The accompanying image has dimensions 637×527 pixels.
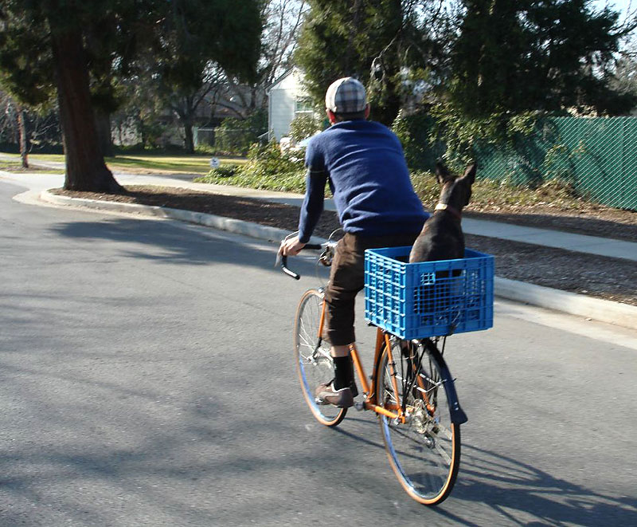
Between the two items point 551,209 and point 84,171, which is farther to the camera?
point 84,171

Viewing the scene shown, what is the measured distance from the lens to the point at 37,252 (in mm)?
11180

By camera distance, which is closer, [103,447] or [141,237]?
[103,447]

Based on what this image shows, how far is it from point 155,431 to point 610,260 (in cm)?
714

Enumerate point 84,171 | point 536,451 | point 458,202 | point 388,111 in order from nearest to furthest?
point 458,202
point 536,451
point 84,171
point 388,111

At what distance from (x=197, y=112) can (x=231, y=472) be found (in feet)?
228

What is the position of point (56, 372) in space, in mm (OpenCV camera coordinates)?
(-1972, 822, 5891)

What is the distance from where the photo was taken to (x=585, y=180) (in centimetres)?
1627

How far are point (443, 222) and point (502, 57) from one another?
15.8 metres

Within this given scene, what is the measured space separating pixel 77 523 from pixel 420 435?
5.56 ft

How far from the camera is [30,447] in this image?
4.50 m

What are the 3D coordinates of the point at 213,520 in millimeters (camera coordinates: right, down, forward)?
(-495, 1212, 3693)

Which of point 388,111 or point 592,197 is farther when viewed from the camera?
point 388,111

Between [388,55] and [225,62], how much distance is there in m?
5.19

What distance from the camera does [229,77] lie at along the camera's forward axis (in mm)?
18328

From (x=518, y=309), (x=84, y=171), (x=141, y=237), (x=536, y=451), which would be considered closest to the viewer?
(x=536, y=451)

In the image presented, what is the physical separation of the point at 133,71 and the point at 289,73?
25425mm

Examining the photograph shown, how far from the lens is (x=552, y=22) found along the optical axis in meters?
18.9

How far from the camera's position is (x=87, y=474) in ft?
13.7

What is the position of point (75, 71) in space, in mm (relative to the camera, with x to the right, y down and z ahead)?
(-5638, -4447, 18109)

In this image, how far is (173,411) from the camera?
5133 mm

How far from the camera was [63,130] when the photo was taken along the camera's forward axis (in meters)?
18.8

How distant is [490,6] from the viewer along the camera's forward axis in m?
18.6
